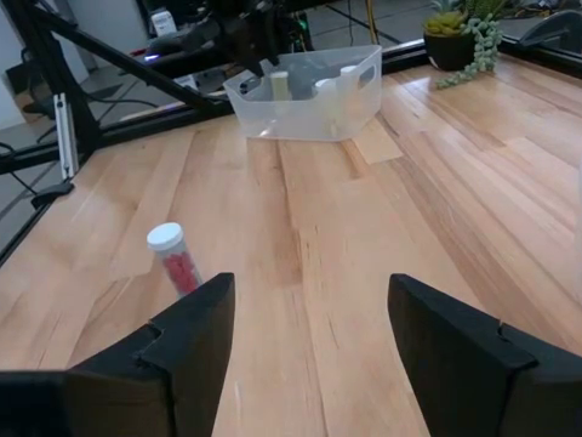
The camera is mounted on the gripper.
Question: I'd like to know which is nearer the camera: the surface at <525, 206> or the surface at <118, 267>.
Answer: the surface at <525, 206>

Question: What's the depth of the surface at <432, 291> in this frame? Round it.
Answer: 9cm

Question: Which is at less depth: the surface at <45, 174> or the surface at <144, 307>?
Answer: the surface at <144, 307>

Question: The surface at <525, 206> to the surface at <144, 307>, how far? Round it.
Answer: 32cm

Question: Say the depth of the surface at <190, 288>. Round it.
Answer: 31cm

Question: What's the depth to the surface at <528, 245>? Round it.
Answer: 28cm

